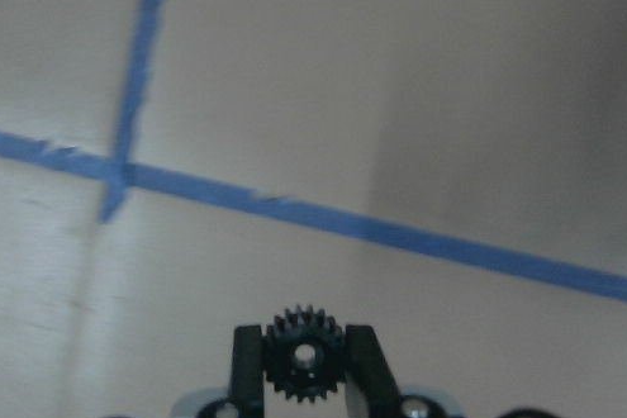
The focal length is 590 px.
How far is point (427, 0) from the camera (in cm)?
22.5
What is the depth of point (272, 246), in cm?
23.5
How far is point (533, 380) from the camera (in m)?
0.24
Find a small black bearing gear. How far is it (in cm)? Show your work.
Pixel: (303, 345)
Opposite edges: (304, 309), (304, 398)
Size in pixels = 398 - 309 = 89 px
Real size ≈ 2.0 cm
Depth = focal length × real size / size in pixels = 590 × 2.0 / 89 = 13.3 cm
